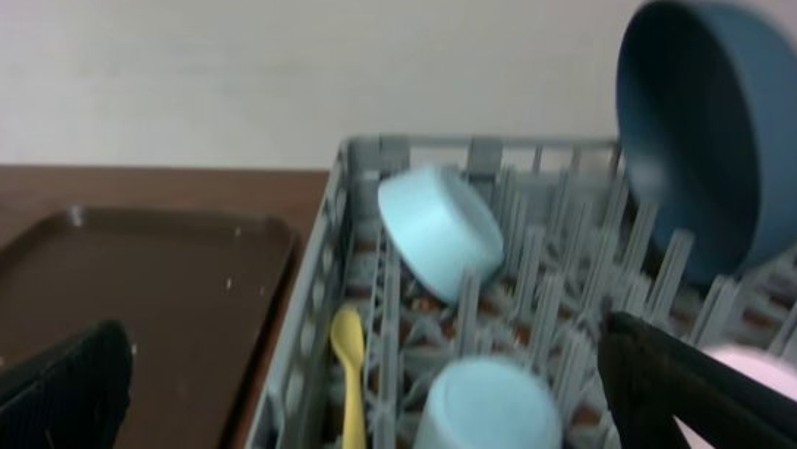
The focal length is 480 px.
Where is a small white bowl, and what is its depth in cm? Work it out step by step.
Pixel: (438, 220)
Opposite edges: (403, 173), (474, 274)
Apparent span = √((474 - 403)² + (274 - 173)²) = 123 px
Actual span ≈ 9.7 cm
Distance = focal length · actual span / apparent span = 480 · 9.7 / 123 = 37.9 cm
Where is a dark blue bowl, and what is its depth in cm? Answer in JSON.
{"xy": [718, 104], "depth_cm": 34.9}
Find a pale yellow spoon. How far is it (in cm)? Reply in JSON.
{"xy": [347, 341], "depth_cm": 34.9}
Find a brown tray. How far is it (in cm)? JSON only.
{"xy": [172, 272], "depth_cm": 46.4}
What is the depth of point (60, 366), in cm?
7.4
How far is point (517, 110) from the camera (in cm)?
58.8
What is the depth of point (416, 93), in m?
0.590
